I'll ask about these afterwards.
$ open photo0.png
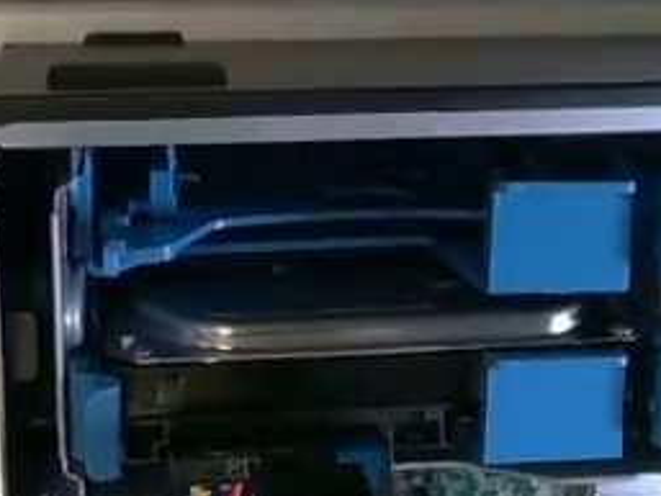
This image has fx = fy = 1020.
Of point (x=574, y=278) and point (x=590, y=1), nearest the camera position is point (x=574, y=278).
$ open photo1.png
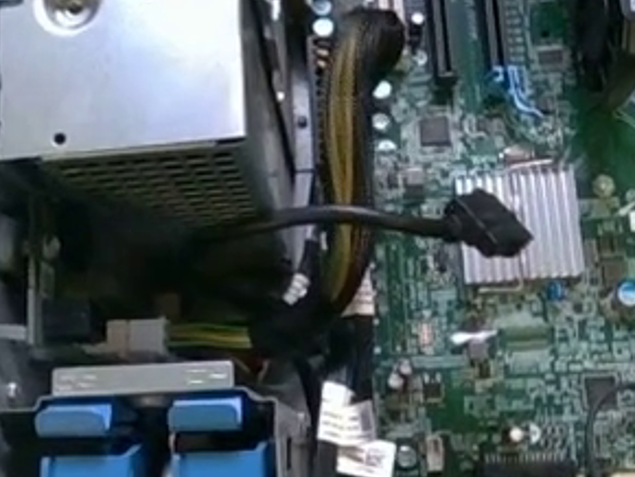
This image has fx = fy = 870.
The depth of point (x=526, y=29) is 36.8 cm.
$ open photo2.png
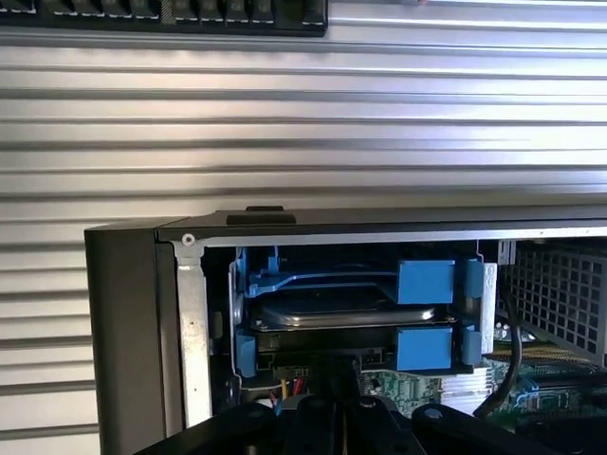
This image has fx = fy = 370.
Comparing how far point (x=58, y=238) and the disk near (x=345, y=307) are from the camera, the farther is point (x=58, y=238).
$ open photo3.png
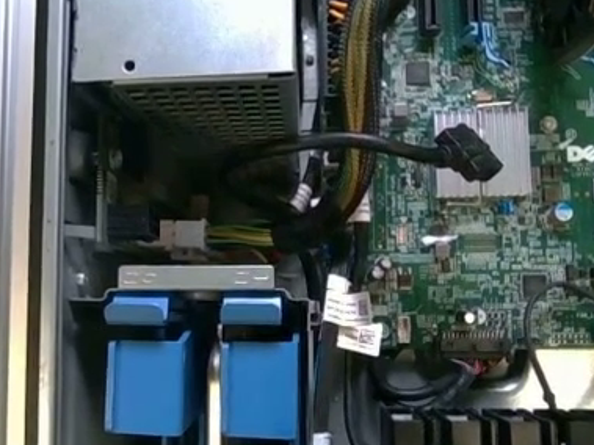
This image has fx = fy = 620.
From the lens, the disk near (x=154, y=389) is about 16.8 cm away.
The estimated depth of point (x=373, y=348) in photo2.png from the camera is 17.8 cm.
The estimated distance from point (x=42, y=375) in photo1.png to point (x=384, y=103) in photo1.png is 19.5 cm.
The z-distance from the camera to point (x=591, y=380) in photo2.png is 33.8 cm.
